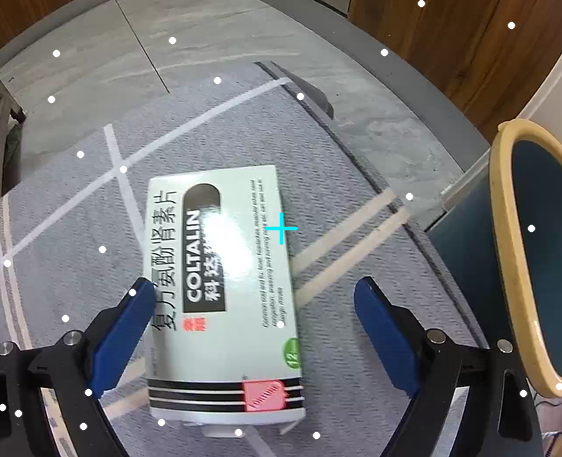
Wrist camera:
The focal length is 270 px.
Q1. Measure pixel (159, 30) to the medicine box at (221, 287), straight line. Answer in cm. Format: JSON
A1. {"estimate_cm": 85.8}

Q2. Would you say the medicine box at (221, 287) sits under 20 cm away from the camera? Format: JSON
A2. {"estimate": true}

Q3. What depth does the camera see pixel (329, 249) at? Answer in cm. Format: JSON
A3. {"estimate_cm": 14.2}

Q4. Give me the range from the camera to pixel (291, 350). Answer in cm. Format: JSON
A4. {"estimate_cm": 10.5}

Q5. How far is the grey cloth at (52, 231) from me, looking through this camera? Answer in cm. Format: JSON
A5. {"estimate_cm": 13.3}

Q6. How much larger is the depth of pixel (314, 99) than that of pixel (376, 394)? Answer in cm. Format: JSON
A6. {"estimate_cm": 15.5}

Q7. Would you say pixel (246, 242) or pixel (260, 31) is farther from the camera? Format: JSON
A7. {"estimate": "pixel (260, 31)"}

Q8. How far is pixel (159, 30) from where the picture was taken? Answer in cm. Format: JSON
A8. {"estimate_cm": 59.4}

